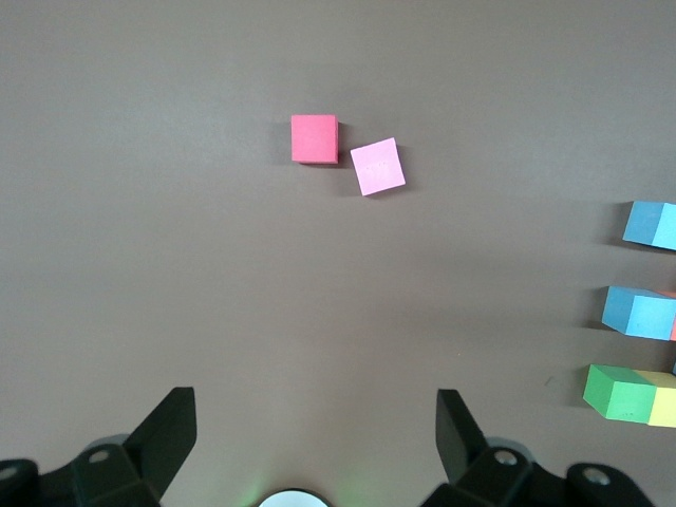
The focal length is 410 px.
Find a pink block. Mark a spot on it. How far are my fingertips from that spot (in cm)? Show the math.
Where the fingertips would meet: at (315, 412), depth ≈ 16.4 cm
Pink block: at (313, 131), depth ≈ 54.3 cm
Ahead = object depth − fingertip depth = 54.3 − 16.4 = 37.9 cm
Right of the fingertips ≈ -2.7 cm
Down from the fingertips ≈ -23.0 cm
Distance = √(ahead² + right² + down²) = √(37.9² + (-2.7)² + (-23.0)²) = 44.4 cm
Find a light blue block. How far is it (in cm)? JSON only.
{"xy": [637, 312], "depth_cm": 56.6}
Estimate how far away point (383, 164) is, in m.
0.545
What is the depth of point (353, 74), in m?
0.584
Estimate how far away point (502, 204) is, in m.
0.607
